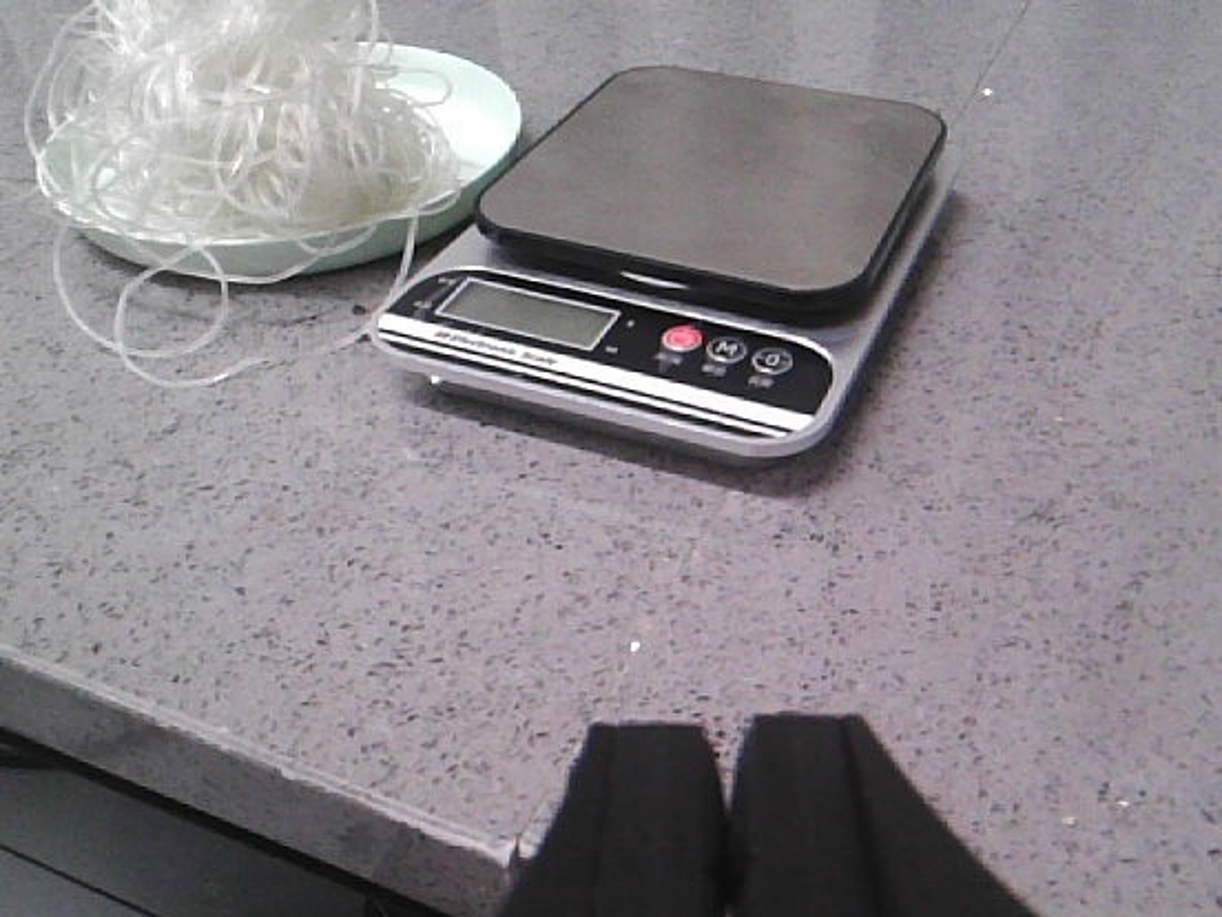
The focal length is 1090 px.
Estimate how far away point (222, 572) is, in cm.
29.1
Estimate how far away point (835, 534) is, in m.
0.30
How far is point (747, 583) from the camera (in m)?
0.29
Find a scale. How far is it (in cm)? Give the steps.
Location: (680, 275)
Endpoints: (482, 197), (896, 302)
Apparent size = sqrt((896 - 482)**2 + (302 - 197)**2) = 427 px
Physical size ~ 14.4 cm
Distance = focal length * physical size / apparent size = 1090 * 14.4 / 427 = 36.8 cm
